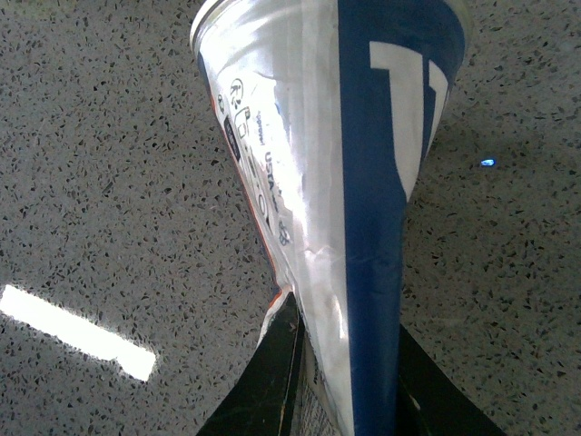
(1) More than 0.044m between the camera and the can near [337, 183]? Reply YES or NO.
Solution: YES
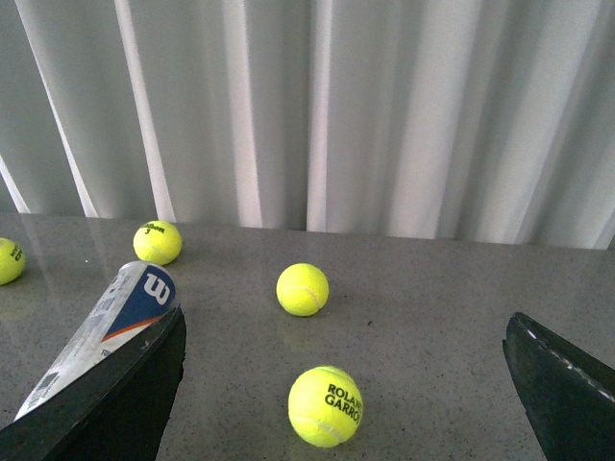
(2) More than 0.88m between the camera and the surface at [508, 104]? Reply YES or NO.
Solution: NO
